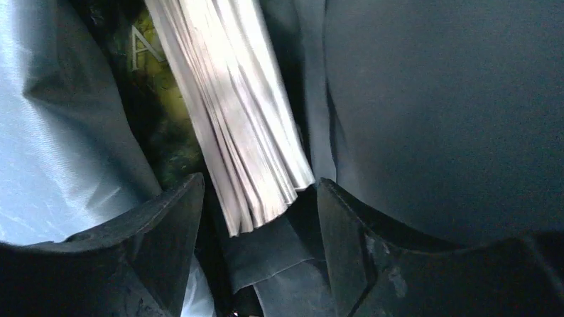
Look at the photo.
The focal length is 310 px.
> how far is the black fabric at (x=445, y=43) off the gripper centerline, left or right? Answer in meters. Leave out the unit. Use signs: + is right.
0.082
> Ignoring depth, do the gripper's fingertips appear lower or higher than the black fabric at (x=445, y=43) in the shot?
lower
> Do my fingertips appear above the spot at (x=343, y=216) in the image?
yes
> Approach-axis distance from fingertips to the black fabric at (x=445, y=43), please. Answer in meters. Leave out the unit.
0.038
